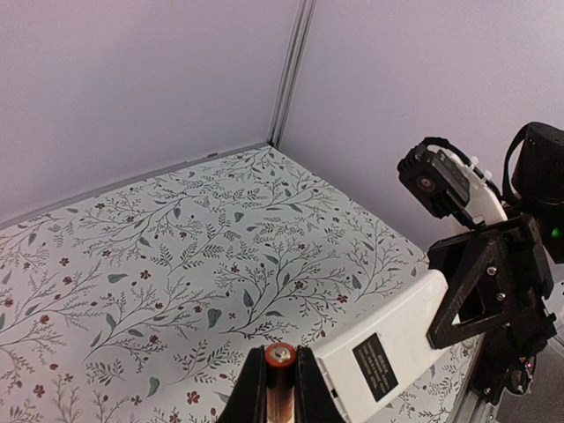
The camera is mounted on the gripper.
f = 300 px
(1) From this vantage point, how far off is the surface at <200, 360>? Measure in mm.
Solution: Approximately 338 millimeters
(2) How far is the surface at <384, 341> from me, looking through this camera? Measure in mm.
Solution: Approximately 142 millimeters
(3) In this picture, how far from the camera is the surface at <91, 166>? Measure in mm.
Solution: Approximately 521 millimeters
